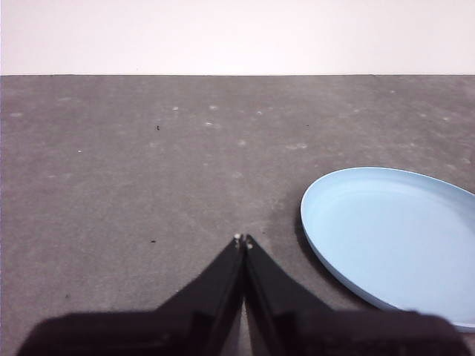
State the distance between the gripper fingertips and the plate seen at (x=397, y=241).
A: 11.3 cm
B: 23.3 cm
B

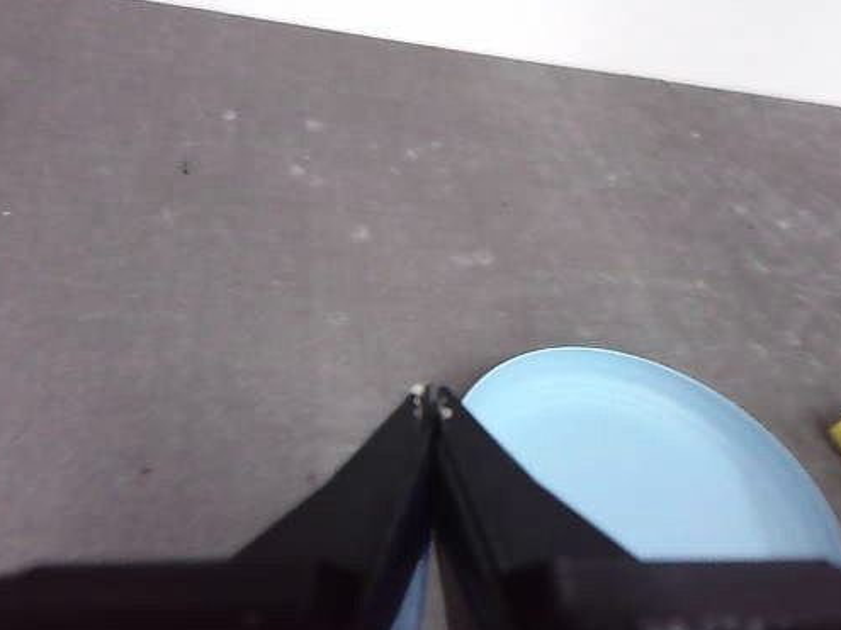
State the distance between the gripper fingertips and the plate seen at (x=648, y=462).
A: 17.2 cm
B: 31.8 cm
B

